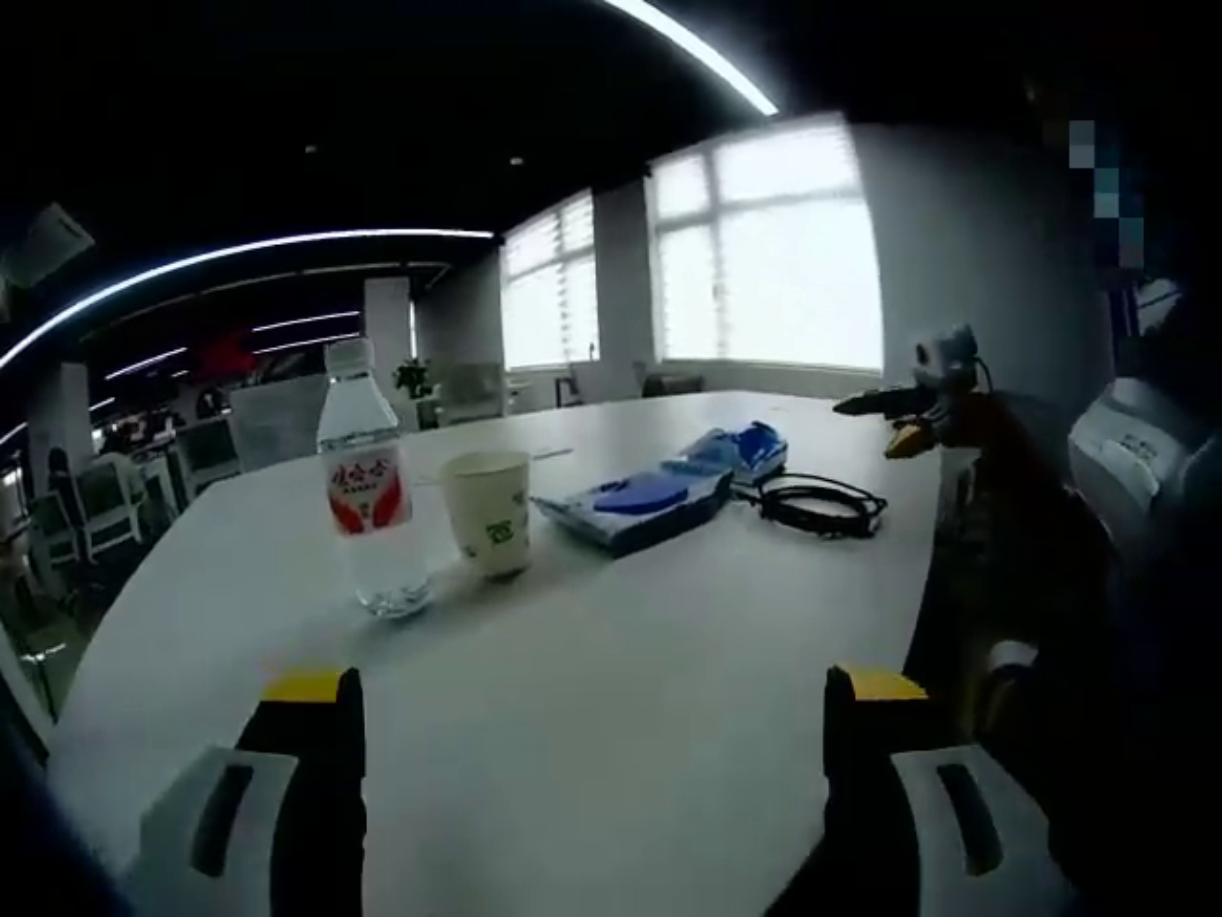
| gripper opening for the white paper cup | 55 mm |
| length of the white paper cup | 91 mm |
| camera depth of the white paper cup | 257 mm |
